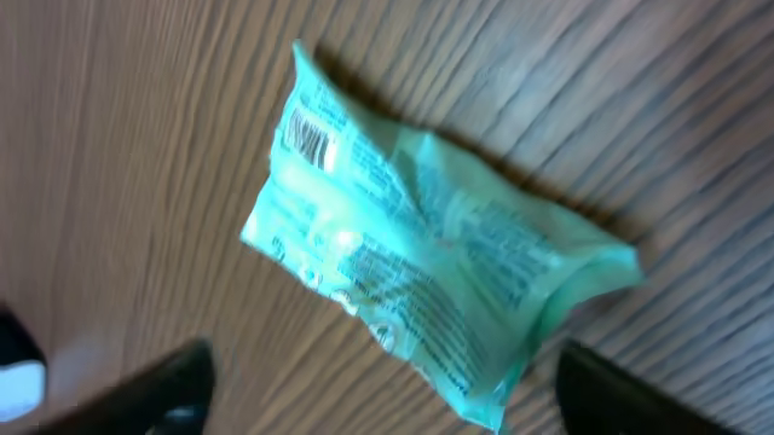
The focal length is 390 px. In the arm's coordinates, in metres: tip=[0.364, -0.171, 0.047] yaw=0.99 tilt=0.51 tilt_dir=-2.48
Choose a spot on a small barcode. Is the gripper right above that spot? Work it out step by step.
Small barcode: pixel (307, 137)
Spot straight below the gripper: (409, 330)
Gap right in the image ≈ -0.044 m
Gap up in the image ≈ 0.050 m
Image right, in the arm's axes = (cos(yaw), sin(yaw)) = (cos(0.99), sin(0.99)) = (0.549, 0.836)
Image up, in the arm's axes = (-sin(yaw), cos(yaw)) = (-0.836, 0.549)
Move = gap right × image right + gap up × image up = -0.044 × (0.549, 0.836) + 0.050 × (-0.836, 0.549) = (-0.066, -0.009) m
Goal = tip + move = (0.364, -0.171) + (-0.066, -0.009) = (0.298, -0.180) m
Distance to move = √((-0.066)² + (-0.009)²) = 0.067 m
Lined up (within 0.02 m)? 0.067 ≥ 0.02, so no
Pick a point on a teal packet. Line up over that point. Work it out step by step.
Teal packet: pixel (452, 259)
Spot straight below the gripper: (409, 330)
Gap right in the image ≈ 0.006 m
Gap up in the image ≈ 0.017 m
Image right, in the arm's axes = (cos(yaw), sin(yaw)) = (cos(0.99), sin(0.99)) = (0.549, 0.836)
Image up, in the arm's axes = (-sin(yaw), cos(yaw)) = (-0.836, 0.549)
Move = gap right × image right + gap up × image up = 0.006 × (0.549, 0.836) + 0.017 × (-0.836, 0.549) = (-0.011, 0.014) m
Goal = tip + move = (0.364, -0.171) + (-0.011, 0.014) = (0.353, -0.157) m
Distance to move = √((-0.011)² + 0.014²) = 0.018 m
Lined up to begin with (within 0.02 m)? 0.018 < 0.02, so yes
